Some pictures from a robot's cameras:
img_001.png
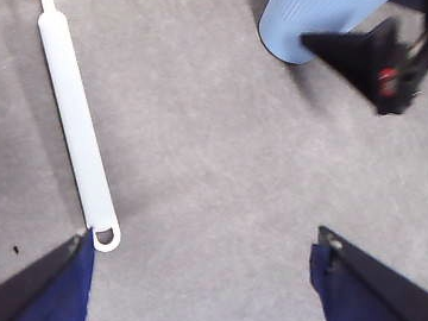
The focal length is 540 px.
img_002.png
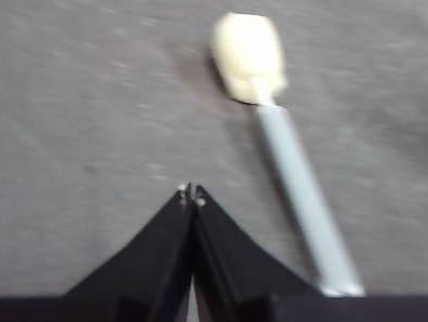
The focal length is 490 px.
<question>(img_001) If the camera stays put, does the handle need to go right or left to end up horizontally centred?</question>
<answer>right</answer>
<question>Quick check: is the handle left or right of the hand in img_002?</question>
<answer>right</answer>
